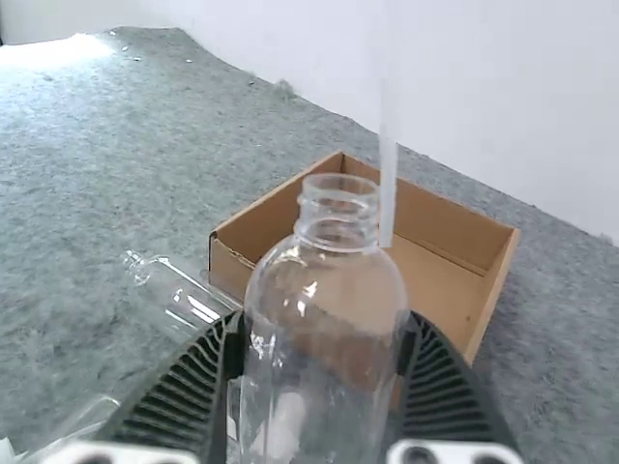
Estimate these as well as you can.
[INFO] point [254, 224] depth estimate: 286mm
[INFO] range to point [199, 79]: 561mm
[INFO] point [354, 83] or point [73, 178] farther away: Point [354, 83]
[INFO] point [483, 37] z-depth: 410mm
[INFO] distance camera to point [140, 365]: 233mm
